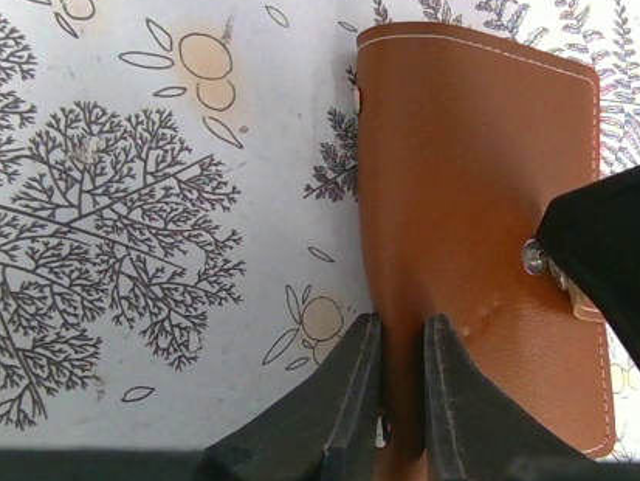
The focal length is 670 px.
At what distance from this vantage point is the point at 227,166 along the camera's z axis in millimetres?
141

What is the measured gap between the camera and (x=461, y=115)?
0.149 m

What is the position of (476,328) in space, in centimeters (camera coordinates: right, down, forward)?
(3.6, 2.0, 15.0)

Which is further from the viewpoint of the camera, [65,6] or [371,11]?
[371,11]

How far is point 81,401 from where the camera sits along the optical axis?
123 millimetres

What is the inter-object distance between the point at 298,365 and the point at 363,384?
4.2cm

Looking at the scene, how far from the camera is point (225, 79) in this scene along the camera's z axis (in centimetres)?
14.3

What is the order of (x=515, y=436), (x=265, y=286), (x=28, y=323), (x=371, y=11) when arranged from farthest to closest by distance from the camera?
1. (x=371, y=11)
2. (x=265, y=286)
3. (x=28, y=323)
4. (x=515, y=436)

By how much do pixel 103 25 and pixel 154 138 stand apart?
23mm

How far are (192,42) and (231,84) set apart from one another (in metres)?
0.011

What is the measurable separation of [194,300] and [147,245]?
0.014 m

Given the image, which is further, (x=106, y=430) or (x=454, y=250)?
(x=454, y=250)

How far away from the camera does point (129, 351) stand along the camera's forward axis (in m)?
0.128

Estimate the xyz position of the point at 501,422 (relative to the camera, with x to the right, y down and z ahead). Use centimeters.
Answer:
(2.4, 2.4, 8.4)

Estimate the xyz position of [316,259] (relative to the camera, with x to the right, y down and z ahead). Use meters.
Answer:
(0.000, 0.004, 0.149)

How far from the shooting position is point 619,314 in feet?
0.419

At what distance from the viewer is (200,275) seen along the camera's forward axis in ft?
0.445

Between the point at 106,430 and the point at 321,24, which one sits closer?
the point at 106,430

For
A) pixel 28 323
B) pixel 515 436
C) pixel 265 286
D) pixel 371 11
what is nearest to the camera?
pixel 515 436

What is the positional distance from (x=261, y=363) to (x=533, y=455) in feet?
0.251

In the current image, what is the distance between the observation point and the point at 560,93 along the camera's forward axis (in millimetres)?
164

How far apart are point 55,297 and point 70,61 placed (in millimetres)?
43

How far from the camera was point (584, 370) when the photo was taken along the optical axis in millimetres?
165
